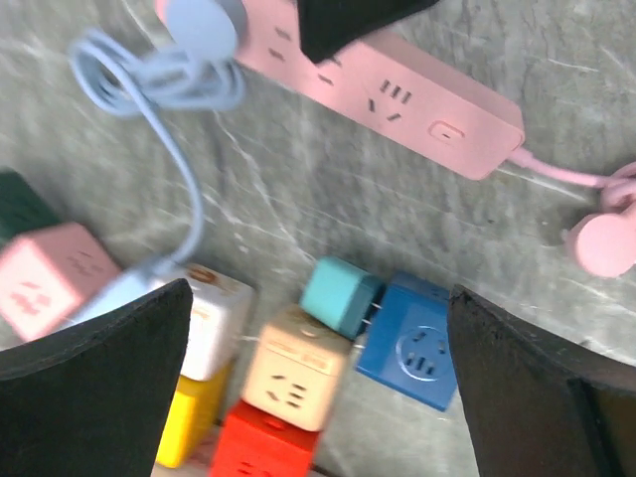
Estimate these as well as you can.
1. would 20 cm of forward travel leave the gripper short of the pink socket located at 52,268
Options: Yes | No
No
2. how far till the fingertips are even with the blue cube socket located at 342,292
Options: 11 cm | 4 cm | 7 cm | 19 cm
7 cm
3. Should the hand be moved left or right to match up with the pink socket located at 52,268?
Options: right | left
left
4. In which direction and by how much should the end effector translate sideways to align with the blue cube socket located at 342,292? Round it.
right 1 cm
